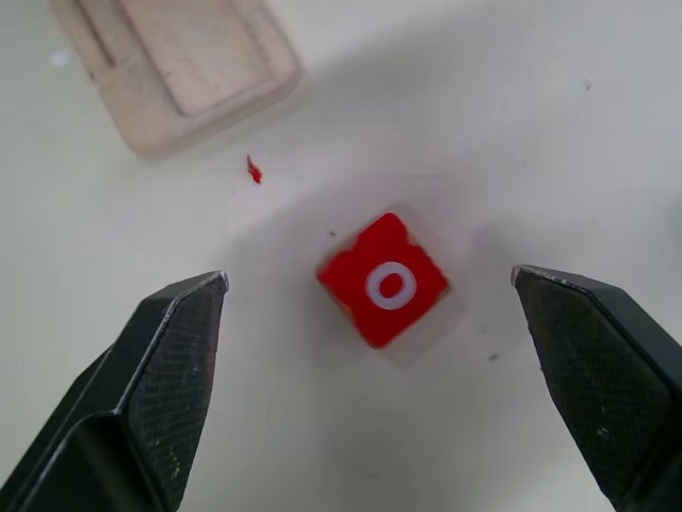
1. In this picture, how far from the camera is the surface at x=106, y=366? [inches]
2.4 in
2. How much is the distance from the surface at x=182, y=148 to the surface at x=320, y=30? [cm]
6.0 cm
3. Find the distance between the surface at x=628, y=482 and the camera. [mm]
65 mm
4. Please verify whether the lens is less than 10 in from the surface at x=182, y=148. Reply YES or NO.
YES
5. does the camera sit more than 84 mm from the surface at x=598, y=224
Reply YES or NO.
YES
